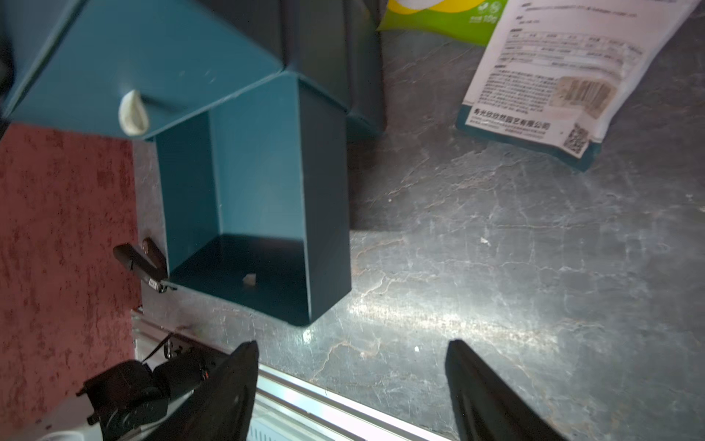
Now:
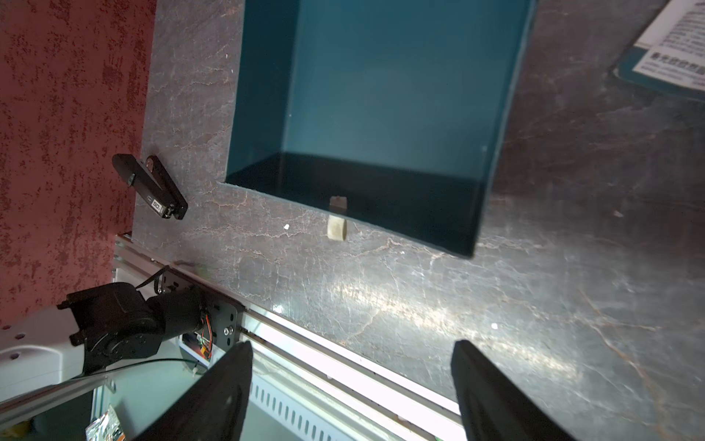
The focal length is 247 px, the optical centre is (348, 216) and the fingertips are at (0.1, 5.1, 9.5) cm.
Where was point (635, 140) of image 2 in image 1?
[482, 178]
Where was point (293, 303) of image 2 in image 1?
[269, 350]
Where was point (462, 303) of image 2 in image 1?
[390, 332]
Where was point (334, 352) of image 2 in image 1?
[307, 390]
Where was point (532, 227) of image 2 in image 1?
[426, 260]
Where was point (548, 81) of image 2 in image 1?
[413, 137]
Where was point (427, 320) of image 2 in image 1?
[368, 351]
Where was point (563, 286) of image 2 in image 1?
[458, 307]
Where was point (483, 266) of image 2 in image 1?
[399, 298]
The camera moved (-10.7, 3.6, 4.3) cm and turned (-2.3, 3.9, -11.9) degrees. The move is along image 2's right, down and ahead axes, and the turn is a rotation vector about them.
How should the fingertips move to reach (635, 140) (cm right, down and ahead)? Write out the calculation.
Match in image 1: (482, 178)
Lens distortion: small
With the camera's turn undone = (482, 178) rotated by (2.3, -3.9, 11.9) degrees = (467, 195)
Disparity in x = 467 − 635 = -168 px
Pixels from centre = 467 − 348 = 119 px
Depth = (focal length × move right − pixels from centre × move ahead) ÷ disparity = (247 × (-10.7) − 119 × 4.3) ÷ (-168) = (-2642.9 − 511.7) ÷ (-168) = -3154.6 ÷ (-168) = 18.8 cm
Right of the camera ≈ 22.0 cm
Down from the camera ≈ -5.4 cm
From the fingertips = (right, down, depth) − fingertips = (22.0, -5.4, 18.8) − (0.1, 5.1, 9.5) = (21.9, -10.5, 9.3) cm
Would closing now pinch that exact spot? no
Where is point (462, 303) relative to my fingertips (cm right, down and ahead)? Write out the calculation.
Match in image 1: (390, 332)
Lens distortion: small
With the camera's turn undone = (390, 332) rotated by (2.3, -3.9, 11.9) degrees = (349, 324)
Disparity in x = 349 − 462 = -113 px
Pixels from centre = 349 − 348 = 1 px
Depth = (focal length × move right − pixels from centre × move ahead) ÷ disparity = (247 × (-10.7) − 1 × 4.3) ÷ (-113) = (-2642.9 − 4.3) ÷ (-113) = -2647.2 ÷ (-113) = 23.4 cm
Right of the camera ≈ 10.8 cm
Down from the camera ≈ 7.7 cm
From the fingertips = (right, down, depth) − fingertips = (10.8, 7.7, 23.4) − (0.1, 5.1, 9.5) = (10.7, 2.6, 13.9) cm
Would closing now pinch that exact spot? no
